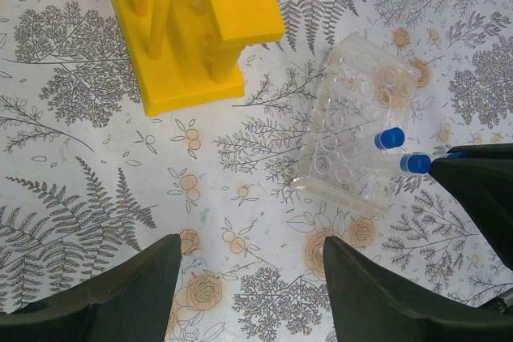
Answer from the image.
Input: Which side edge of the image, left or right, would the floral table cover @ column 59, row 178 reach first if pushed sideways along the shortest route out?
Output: left
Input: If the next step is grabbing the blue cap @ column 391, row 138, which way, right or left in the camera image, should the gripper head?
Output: right
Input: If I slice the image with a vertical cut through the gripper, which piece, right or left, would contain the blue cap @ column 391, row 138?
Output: right
